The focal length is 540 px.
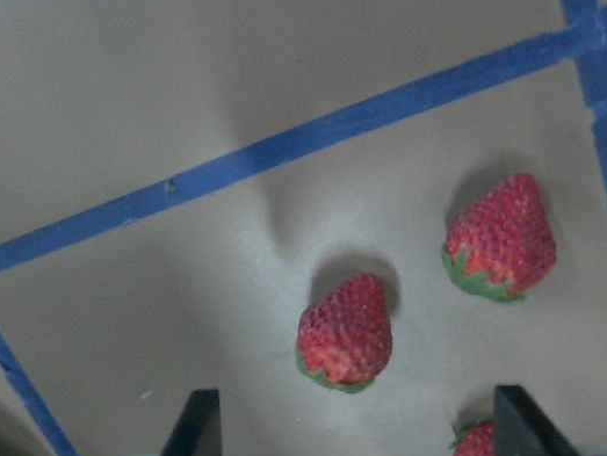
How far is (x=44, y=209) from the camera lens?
19.4 centimetres

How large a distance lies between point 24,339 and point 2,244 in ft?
0.13

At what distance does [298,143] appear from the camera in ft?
0.57

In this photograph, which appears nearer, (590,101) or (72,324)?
(590,101)

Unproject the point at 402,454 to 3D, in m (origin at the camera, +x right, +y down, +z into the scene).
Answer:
(0.039, 0.089, 0.213)

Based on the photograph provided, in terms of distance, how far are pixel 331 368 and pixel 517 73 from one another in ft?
0.35

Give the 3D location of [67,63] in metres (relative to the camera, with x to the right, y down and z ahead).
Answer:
(-0.076, -0.053, 0.173)

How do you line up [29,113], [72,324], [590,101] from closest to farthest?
[590,101]
[29,113]
[72,324]

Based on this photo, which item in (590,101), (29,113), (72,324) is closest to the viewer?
(590,101)

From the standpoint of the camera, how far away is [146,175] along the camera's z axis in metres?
0.18

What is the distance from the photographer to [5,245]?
0.661 feet

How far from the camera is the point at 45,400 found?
0.23 metres

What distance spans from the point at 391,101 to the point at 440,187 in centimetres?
3.2

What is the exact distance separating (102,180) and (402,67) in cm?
10.7

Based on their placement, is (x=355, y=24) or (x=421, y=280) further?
(x=421, y=280)

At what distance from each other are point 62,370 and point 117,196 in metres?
0.08

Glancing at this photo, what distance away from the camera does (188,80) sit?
6.69 inches

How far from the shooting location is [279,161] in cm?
17.6

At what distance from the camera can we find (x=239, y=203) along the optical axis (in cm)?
18.3

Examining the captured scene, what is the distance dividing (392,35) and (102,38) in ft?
0.30

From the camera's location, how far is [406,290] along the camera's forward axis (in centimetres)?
18.7

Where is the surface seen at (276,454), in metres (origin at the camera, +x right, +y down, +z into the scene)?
(-0.011, 0.092, 0.221)
